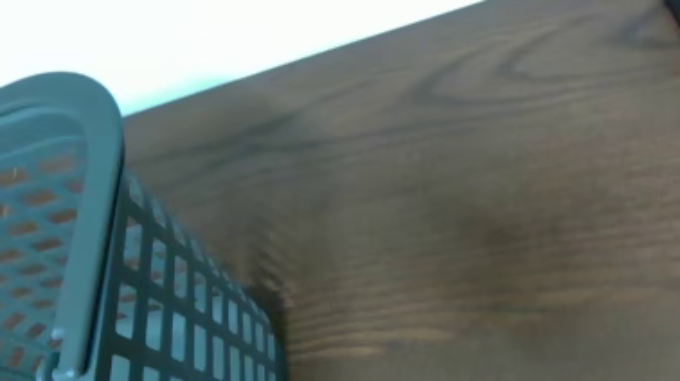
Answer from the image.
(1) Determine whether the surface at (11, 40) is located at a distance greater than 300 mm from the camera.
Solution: yes
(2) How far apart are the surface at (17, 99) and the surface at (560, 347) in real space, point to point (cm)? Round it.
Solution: It's about 39 cm.
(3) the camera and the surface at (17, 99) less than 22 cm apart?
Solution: no
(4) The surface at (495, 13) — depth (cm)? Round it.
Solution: 62 cm.
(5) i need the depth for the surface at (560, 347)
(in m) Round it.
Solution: The surface at (560, 347) sits about 0.43 m away.
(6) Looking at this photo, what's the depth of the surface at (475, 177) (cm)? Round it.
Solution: Somewhere near 53 cm.
